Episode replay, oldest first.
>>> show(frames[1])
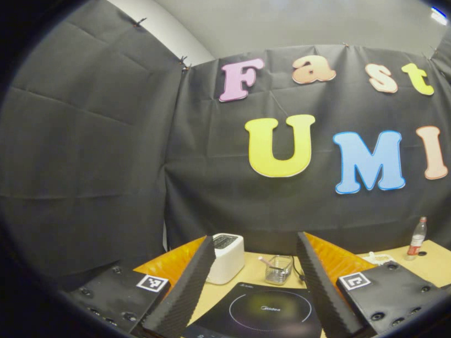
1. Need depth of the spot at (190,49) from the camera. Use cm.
Measured from the camera, the spot at (190,49) is 228.1cm away.
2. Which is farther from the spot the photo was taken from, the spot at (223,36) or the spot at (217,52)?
Between the spot at (223,36) and the spot at (217,52), the object deeper in the scene is the spot at (217,52).
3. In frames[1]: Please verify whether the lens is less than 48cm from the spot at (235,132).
No
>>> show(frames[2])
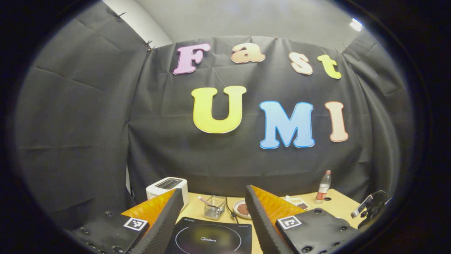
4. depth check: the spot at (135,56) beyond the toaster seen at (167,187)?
Yes
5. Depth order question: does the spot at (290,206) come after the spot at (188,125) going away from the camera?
No
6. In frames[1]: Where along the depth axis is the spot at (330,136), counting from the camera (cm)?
The spot at (330,136) sits 71.6cm from the camera.
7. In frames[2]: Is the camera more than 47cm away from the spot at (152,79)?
Yes
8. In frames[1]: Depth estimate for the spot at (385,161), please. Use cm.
The spot at (385,161) sits 57.5cm from the camera.
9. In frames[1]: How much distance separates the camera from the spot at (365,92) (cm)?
The spot at (365,92) lies at roughly 64.2cm from the camera.
